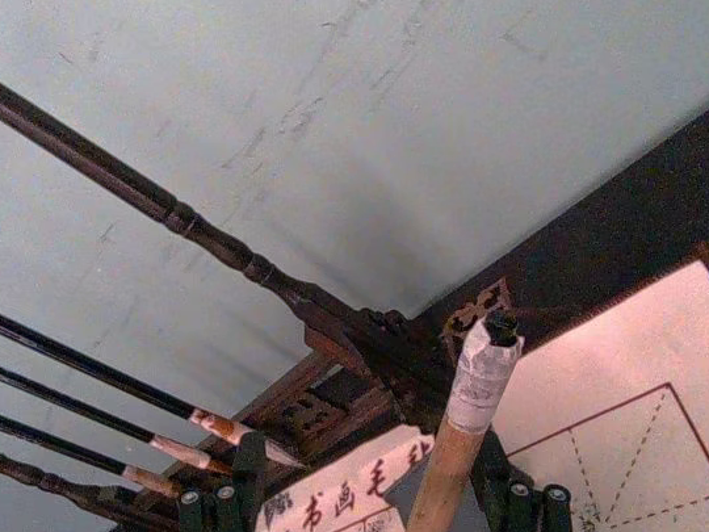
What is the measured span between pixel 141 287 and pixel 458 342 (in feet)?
0.806

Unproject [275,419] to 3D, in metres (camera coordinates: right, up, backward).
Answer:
(-0.047, -0.092, -0.304)

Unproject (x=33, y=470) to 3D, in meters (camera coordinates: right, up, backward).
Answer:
(-0.219, -0.140, -0.341)

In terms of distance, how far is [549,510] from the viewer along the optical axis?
0.130 meters

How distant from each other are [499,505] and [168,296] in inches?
12.99

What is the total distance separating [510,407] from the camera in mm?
289

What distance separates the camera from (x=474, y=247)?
0.372 m

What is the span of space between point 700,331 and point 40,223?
40.4 cm

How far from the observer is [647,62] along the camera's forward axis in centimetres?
28.8

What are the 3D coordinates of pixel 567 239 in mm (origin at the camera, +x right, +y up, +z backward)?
(135, 16, -329)

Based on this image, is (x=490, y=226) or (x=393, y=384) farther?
(x=490, y=226)

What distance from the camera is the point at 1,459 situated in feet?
1.087

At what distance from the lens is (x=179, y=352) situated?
453 millimetres

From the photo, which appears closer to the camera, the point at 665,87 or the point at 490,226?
the point at 665,87

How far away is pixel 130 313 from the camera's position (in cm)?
42.0

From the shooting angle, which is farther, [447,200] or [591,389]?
[447,200]

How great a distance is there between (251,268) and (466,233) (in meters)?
0.183

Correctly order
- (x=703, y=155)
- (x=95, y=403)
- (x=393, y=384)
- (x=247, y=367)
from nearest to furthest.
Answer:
(x=393, y=384)
(x=703, y=155)
(x=247, y=367)
(x=95, y=403)

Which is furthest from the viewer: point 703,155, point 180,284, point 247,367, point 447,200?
point 247,367

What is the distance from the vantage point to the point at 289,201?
348 millimetres

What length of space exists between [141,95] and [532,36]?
0.725 feet

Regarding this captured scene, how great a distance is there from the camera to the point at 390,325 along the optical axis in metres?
0.292

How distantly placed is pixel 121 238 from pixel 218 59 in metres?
0.155
